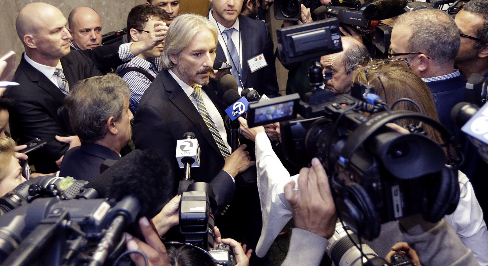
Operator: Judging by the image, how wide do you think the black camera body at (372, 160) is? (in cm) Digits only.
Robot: 21.2
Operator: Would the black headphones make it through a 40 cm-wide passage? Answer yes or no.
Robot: yes
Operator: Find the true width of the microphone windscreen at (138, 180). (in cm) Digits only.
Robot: 11.6
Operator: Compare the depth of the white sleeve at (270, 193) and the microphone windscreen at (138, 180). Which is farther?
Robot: white sleeve
